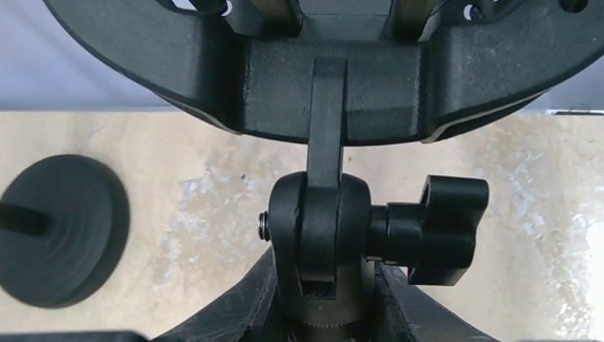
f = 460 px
Quick one: depth of the spot at pixel 572,111? Tell me briefly. Answer: The spot at pixel 572,111 sits about 26.4 cm away.
What's the z-distance of the spot at pixel 414,78 from the camera? Tell me briefly. Answer: Depth: 8.6 cm.
The spot at pixel 383,103 further away than the spot at pixel 27,176? Answer: No
Depth of the spot at pixel 595,197 from the viewer? Tell me briefly. Answer: Its depth is about 23.9 cm.
